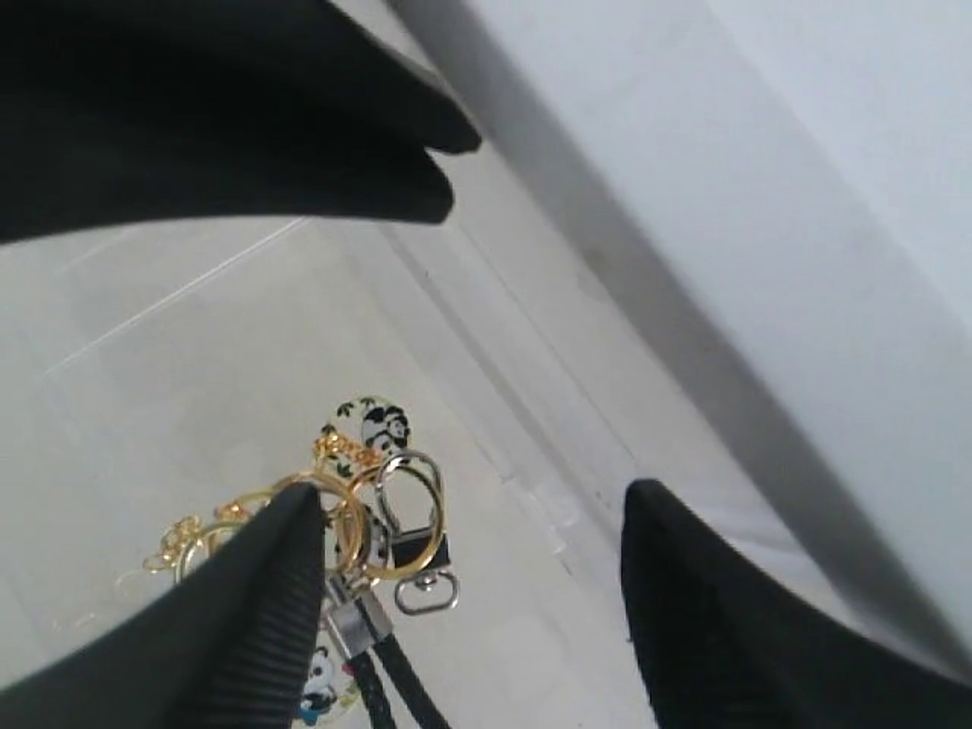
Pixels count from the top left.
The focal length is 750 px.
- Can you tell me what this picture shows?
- Dark gripper fingers are positioned over a pale surface where gold and silver rings, panda-patterned pieces and a black cord lie bunched together, near a clear plastic edge and a white bar-like structure.
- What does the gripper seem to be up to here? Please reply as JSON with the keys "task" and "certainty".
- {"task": "reaching toward a bunch of keychain-like items, possibly to pick them up or after setting them down", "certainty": "moderate"}
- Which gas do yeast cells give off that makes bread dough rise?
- Carbon dioxide
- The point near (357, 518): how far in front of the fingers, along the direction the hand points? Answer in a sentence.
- The axial distance from the jaws to the point near (357, 518) is 7.1 cm.
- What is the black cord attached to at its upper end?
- A silver metal clasp or clamp
